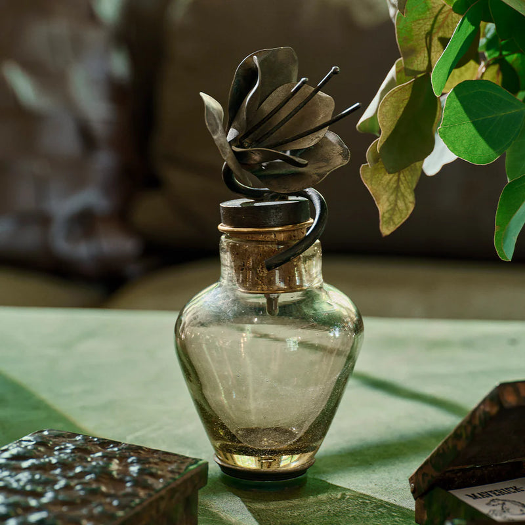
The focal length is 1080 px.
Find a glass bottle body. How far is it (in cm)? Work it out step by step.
Position in the image: (268, 366)
Edges: (256, 476), (277, 270)
Span in the image = sqrt((277 - 256)^2 + (476 - 270)^2) = 207 px
True span: about 12.7 cm
Distance = focal length * true span / span in the image = 1080 * 12.7 / 207 = 66.3 cm
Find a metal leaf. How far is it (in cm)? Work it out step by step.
Position in the image: (309, 173)
Edges: (264, 184), (347, 148)
Span in the image = sqrt((347 - 264)^2 + (184 - 148)^2) = 90 px
True span: about 5.4 cm
Distance = focal length * true span / span in the image = 1080 * 5.4 / 90 = 64.8 cm
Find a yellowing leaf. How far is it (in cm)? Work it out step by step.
Position in the image: (407, 124)
Edges: (394, 172), (422, 75)
Span in the image = sqrt((422 - 394)^2 + (172 - 75)^2) = 101 px
True span: about 6.1 cm
Distance = focal length * true span / span in the image = 1080 * 6.1 / 101 = 65.2 cm
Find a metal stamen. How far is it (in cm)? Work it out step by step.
Position in the image: (316, 127)
Edges: (268, 148), (360, 106)
Span in the image = sqrt((360 - 268)^2 + (148 - 106)^2) = 101 px
True span: about 5.8 cm
Distance = focal length * true span / span in the image = 1080 * 5.8 / 101 = 62.0 cm
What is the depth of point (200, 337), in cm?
65.9
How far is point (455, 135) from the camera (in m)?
0.61
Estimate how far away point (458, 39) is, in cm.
61.9
